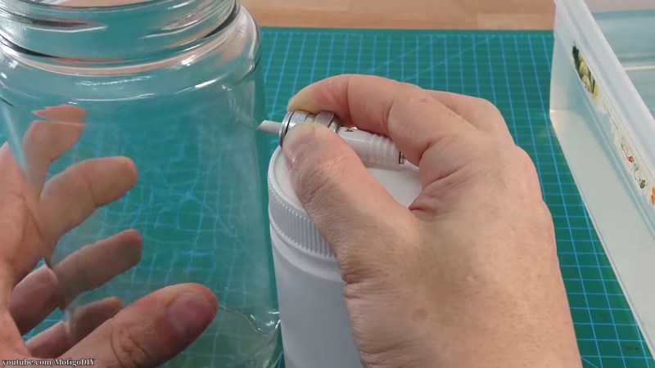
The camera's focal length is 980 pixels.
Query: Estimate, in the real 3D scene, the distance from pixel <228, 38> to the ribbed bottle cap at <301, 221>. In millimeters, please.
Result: 99 millimetres
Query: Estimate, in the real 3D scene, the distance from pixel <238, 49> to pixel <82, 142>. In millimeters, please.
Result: 81 millimetres
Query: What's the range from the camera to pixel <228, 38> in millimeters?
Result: 425 millimetres
